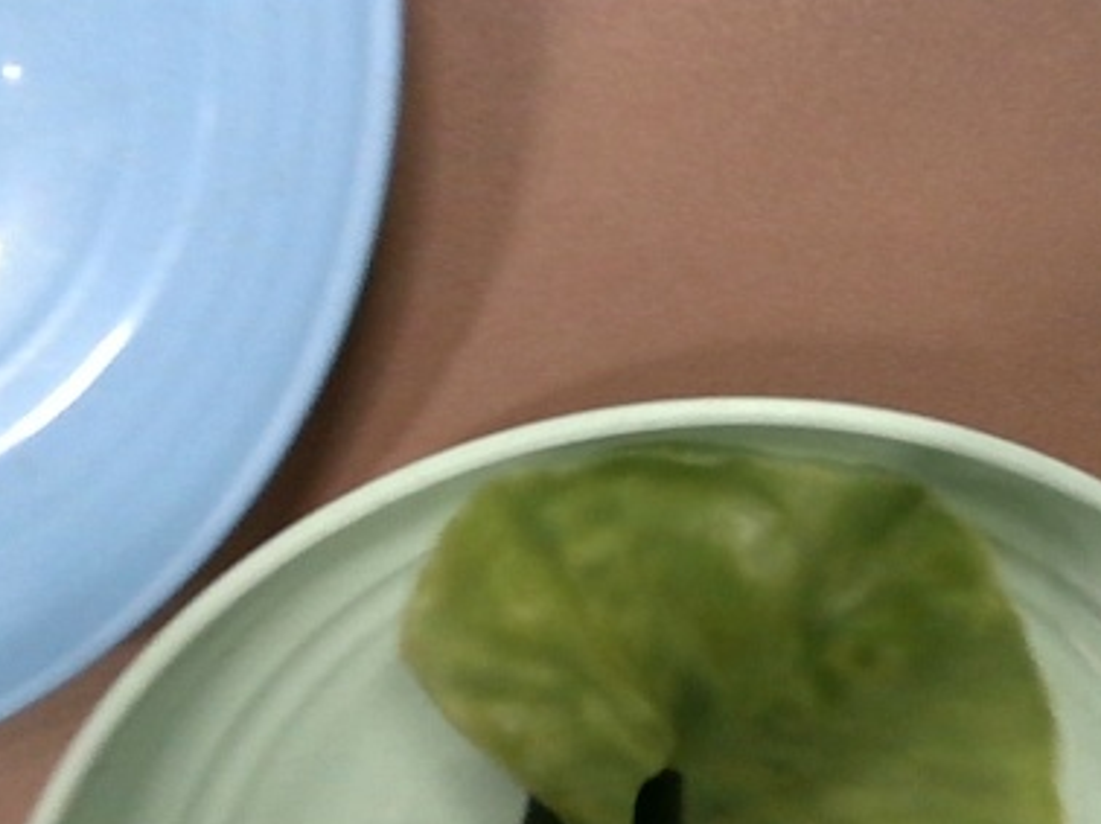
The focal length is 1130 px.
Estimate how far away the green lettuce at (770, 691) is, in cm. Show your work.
True span ≈ 9.2 cm
Edge pixels: (403, 623), (1056, 745)
Apparent span = √((1056 - 403)² + (745 - 623)²) = 664 px
Distance from the camera = focal length × true span / apparent span = 1130 × 9.2 / 664 = 15.7 cm
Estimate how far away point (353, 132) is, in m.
0.130
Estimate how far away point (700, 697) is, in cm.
15.2
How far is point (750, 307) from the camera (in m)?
0.160
